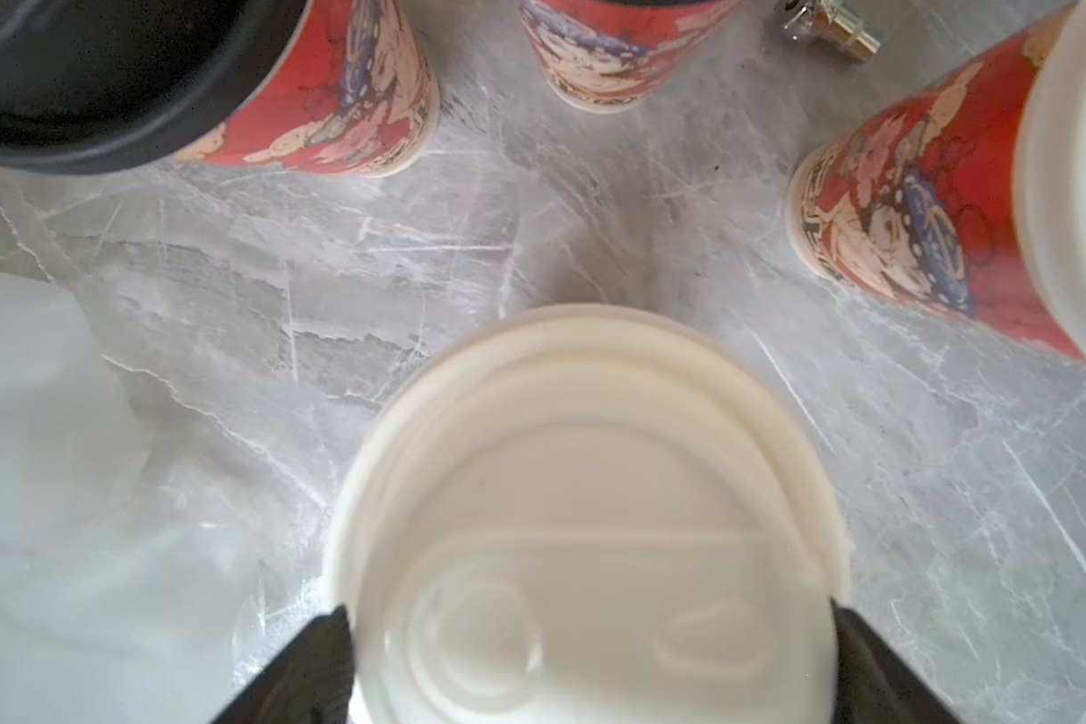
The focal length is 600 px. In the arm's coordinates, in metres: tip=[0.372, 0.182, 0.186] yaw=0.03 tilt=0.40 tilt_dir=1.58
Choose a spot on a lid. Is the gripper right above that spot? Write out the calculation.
Lid: pixel (587, 609)
Where the gripper would land: (571, 650)
Error right in the image ≈ 0.002 m
Error up in the image ≈ 0.010 m
Image right, in the arm's axes = (cos(yaw), sin(yaw)) = (cos(0.03), sin(0.03)) = (1.000, 0.030)
Image up, in the arm's axes = (-sin(yaw), cos(yaw)) = (-0.030, 1.000)
Move = error right × image right + error up × image up = 0.002 × (1.000, 0.030) + 0.010 × (-0.030, 1.000) = (0.002, 0.010) m
Target = tip + move = (0.372, 0.182) + (0.002, 0.010) = (0.374, 0.192) m
Length of the move = √(0.002² + 0.010²) = 0.010 m
Lined up (within 0.02 m)? 0.010 < 0.02, so yes
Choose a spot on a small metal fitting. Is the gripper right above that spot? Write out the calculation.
Small metal fitting: pixel (824, 9)
Where the gripper would land: (571, 650)
Error right in the image ≈ 0.100 m
Error up in the image ≈ 0.150 m
Image right, in the arm's axes = (cos(yaw), sin(yaw)) = (cos(0.03), sin(0.03)) = (1.000, 0.030)
Image up, in the arm's axes = (-sin(yaw), cos(yaw)) = (-0.030, 1.000)
Move = error right × image right + error up × image up = 0.100 × (1.000, 0.030) + 0.150 × (-0.030, 1.000) = (0.096, 0.153) m
Target = tip + move = (0.372, 0.182) + (0.096, 0.153) = (0.468, 0.335) m
Length of the move = √(0.096² + 0.153²) = 0.181 m
Lined up (within 0.02 m)? 0.181 ≥ 0.02, so no
